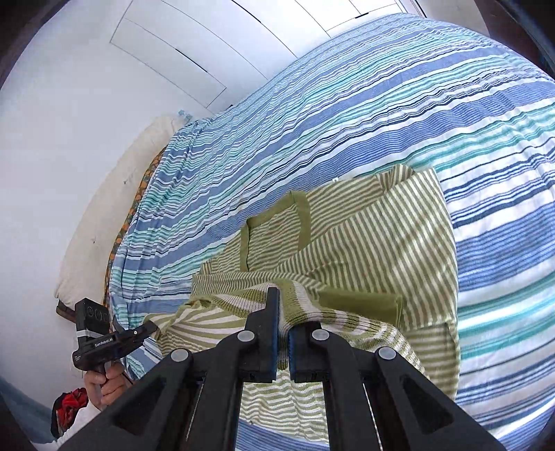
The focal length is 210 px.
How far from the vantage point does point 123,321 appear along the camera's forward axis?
2.060 feet

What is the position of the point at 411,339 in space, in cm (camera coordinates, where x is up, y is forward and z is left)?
(-9.0, 14.9, -11.2)

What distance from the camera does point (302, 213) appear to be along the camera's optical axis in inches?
12.56

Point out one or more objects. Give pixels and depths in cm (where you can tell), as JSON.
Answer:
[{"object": "cream pillow", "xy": [114, 215], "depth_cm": 94.3}, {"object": "white wall", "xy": [52, 139]}]

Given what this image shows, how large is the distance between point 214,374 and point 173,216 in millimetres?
888

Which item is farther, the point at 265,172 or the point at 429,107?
the point at 265,172

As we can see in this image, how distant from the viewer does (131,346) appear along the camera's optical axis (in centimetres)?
21.6

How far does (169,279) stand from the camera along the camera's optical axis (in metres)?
0.56

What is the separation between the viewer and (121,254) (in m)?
0.75

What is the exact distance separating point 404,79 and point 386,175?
0.30 m

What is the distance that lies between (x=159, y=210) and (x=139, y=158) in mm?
640

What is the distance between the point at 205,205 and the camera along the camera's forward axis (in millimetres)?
639

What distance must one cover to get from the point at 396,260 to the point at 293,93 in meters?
0.77

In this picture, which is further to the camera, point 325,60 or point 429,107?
point 325,60

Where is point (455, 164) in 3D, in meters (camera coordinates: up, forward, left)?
(0.087, 0.184, -0.205)

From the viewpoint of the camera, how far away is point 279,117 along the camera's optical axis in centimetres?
63.2

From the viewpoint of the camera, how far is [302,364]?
0.07 meters

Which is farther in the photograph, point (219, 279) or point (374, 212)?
point (219, 279)
